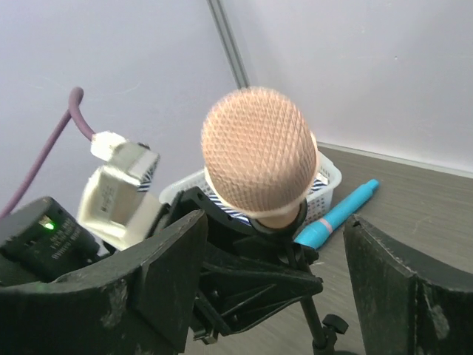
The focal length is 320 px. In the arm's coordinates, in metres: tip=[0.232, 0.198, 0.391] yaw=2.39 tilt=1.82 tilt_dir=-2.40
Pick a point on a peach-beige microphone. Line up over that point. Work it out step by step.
Peach-beige microphone: pixel (248, 147)
Spot straight below the gripper: (274, 220)
Gap right in the picture: about 0.003 m
Gap up in the picture: about -0.009 m, after correcting for the viewing angle (in raw pixels, the point is above the landing spot)
Picture right, in the arm's axes = (cos(yaw), sin(yaw)) = (cos(2.39), sin(2.39)) = (-0.731, 0.683)
Picture up, in the arm's axes = (-sin(yaw), cos(yaw)) = (-0.683, -0.731)
Move = gap right * picture right + gap up * picture up = 0.003 * (-0.731, 0.683) + (-0.009) * (-0.683, -0.731) = (0.004, 0.009) m
New position = tip + move = (0.232, 0.198) + (0.004, 0.009) = (0.236, 0.207) m
Length of the move = sqrt(0.004^2 + 0.009^2) = 0.010 m
Lined up before moving (within 0.02 m)? 0.010 < 0.02, so yes
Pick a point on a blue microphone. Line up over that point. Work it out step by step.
Blue microphone: pixel (313, 236)
Spot straight below the gripper: (274, 220)
Gap right in the picture: about -0.018 m, after correcting for the viewing angle (in raw pixels, the point is right of the landing spot)
Gap up in the picture: about 0.310 m, after correcting for the viewing angle (in raw pixels, the point is below the landing spot)
Picture right, in the arm's axes = (cos(yaw), sin(yaw)) = (cos(2.39), sin(2.39)) = (-0.731, 0.683)
Picture up, in the arm's axes = (-sin(yaw), cos(yaw)) = (-0.683, -0.731)
Move = gap right * picture right + gap up * picture up = -0.018 * (-0.731, 0.683) + 0.310 * (-0.683, -0.731) = (-0.199, -0.239) m
New position = tip + move = (0.232, 0.198) + (-0.199, -0.239) = (0.033, -0.041) m
Length of the move = sqrt((-0.199)^2 + (-0.239)^2) = 0.311 m
Lined up before moving (within 0.02 m)? 0.311 >= 0.02, so no
